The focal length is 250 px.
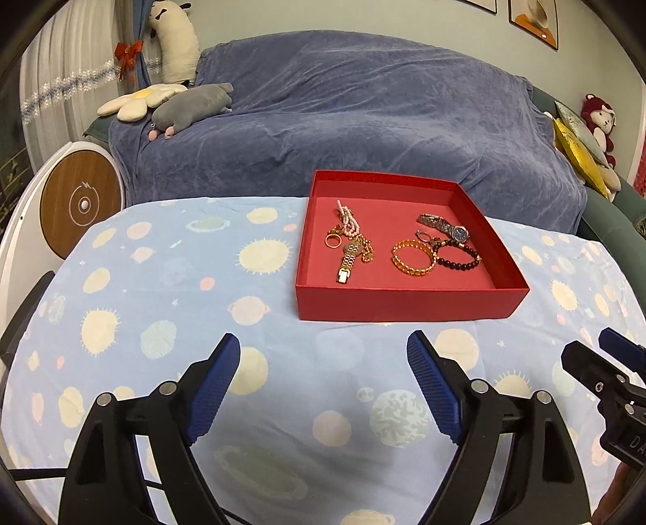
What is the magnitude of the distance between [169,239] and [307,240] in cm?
22.1

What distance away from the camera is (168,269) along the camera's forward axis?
278 mm

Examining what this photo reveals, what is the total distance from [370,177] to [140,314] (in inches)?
14.70

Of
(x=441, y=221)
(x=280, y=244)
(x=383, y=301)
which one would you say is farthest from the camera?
(x=441, y=221)

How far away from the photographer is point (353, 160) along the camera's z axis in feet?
2.496

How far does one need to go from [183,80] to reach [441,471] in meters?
1.948

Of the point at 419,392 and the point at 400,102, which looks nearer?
the point at 419,392

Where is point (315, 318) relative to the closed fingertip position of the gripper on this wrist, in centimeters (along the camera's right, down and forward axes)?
(-0.8, 0.9, 10.0)

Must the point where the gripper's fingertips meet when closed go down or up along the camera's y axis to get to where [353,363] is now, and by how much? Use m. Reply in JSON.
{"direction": "down", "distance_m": 0.044}

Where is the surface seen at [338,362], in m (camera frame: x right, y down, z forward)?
(0.012, 0.078, 0.204)

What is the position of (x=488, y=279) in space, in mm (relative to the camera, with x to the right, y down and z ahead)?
(210, 10, 272)

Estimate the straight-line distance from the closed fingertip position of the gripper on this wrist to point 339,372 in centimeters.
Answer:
8.5

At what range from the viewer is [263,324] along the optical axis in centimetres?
23.0

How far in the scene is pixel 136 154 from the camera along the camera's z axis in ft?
2.551

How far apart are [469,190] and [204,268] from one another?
86.2 cm

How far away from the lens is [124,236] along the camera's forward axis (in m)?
0.310

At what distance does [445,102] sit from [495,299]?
116.7 centimetres

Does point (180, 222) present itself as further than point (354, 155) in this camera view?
No

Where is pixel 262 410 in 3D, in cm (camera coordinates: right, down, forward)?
(-4.9, 11.0, 17.1)

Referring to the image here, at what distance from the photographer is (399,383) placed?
0.190 metres

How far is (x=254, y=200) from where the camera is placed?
1.299 ft

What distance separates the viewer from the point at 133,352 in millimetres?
193

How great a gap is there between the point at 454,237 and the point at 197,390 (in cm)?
35.1

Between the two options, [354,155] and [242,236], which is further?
[354,155]

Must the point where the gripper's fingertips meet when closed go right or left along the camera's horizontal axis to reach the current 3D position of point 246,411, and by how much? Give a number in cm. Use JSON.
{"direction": "left", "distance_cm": 6.1}

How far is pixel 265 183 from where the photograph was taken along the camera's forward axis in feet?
2.716

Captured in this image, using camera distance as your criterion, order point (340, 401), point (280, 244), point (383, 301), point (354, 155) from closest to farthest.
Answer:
point (340, 401), point (383, 301), point (280, 244), point (354, 155)
